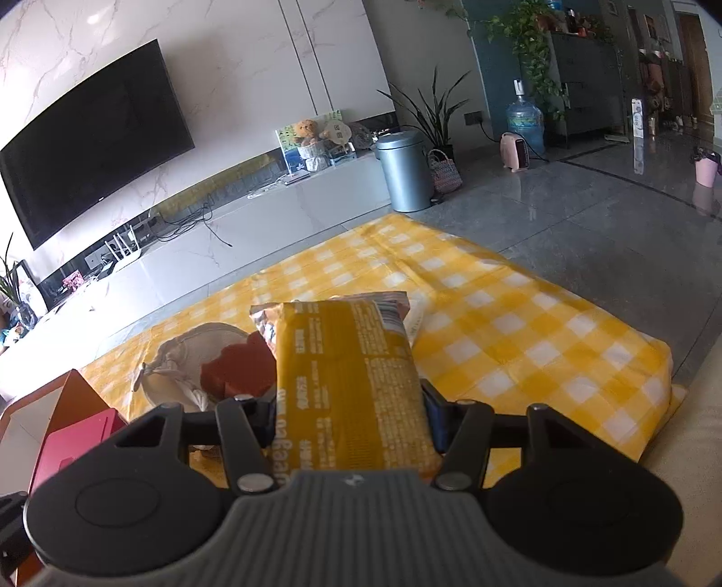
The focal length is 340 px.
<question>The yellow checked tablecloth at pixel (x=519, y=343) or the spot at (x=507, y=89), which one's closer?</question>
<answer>the yellow checked tablecloth at pixel (x=519, y=343)</answer>
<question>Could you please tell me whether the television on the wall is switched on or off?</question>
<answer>It appears off, with a dark screen.</answer>
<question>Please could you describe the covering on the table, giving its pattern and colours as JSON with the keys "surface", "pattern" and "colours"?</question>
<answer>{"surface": "tablecloth", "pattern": "checked", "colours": ["yellow", "white"]}</answer>
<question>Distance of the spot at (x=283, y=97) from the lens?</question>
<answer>1.59m</answer>
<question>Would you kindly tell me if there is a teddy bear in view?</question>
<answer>Yes, there is.</answer>
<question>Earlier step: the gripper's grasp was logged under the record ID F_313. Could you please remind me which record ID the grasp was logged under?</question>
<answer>The grasp was logged under record ID F_313.</answer>
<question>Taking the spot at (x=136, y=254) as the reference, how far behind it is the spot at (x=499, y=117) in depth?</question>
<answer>0.54m</answer>
